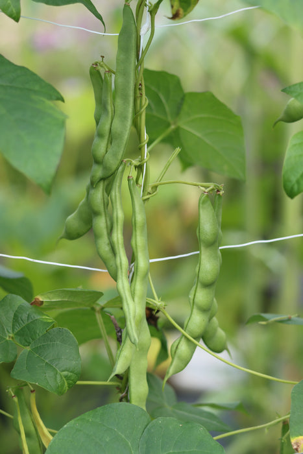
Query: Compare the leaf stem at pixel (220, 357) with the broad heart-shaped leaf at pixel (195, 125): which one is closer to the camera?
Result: leaf stem
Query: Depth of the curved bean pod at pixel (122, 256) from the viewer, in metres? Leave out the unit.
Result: 0.472
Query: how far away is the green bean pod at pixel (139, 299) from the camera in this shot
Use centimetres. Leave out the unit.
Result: 47.0
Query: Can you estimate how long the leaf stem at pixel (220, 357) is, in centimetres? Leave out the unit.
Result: 10.5
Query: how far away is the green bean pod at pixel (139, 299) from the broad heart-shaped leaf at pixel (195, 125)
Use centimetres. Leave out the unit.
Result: 18.9
